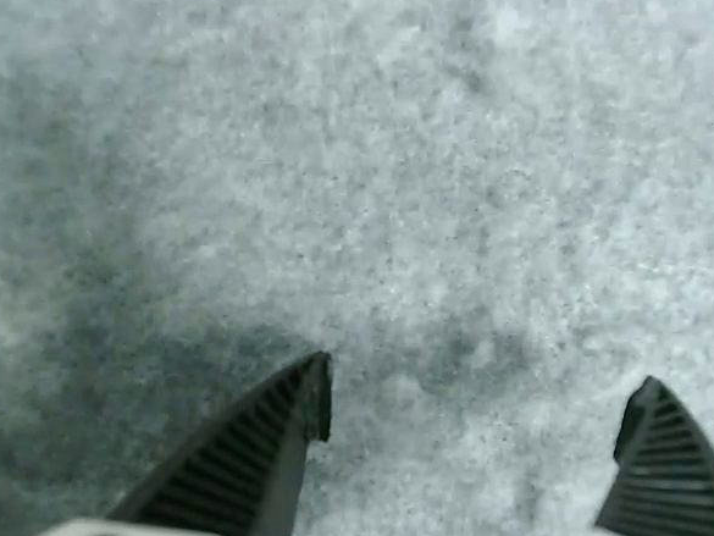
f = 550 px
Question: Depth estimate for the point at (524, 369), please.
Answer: 14.5 cm

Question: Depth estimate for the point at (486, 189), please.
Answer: 15.5 cm

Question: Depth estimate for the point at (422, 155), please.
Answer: 15.7 cm

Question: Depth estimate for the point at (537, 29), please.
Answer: 16.6 cm

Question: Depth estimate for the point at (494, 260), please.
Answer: 15.1 cm

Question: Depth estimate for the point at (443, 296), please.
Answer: 14.9 cm

